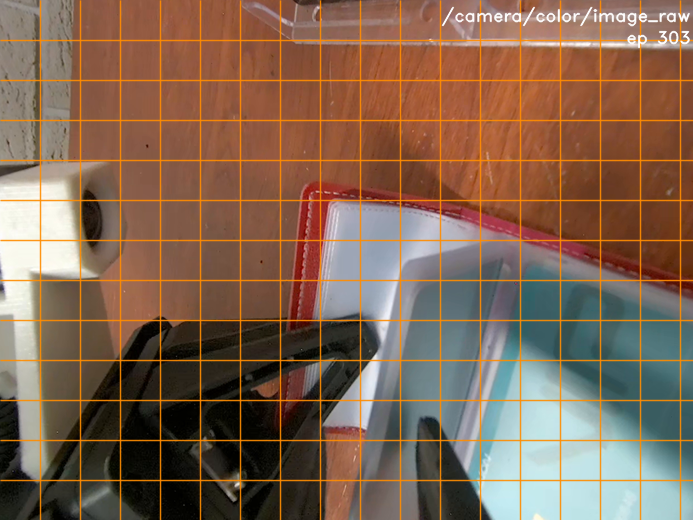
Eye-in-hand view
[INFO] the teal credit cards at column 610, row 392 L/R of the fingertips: right
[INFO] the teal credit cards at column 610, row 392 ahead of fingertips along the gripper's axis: 1 cm
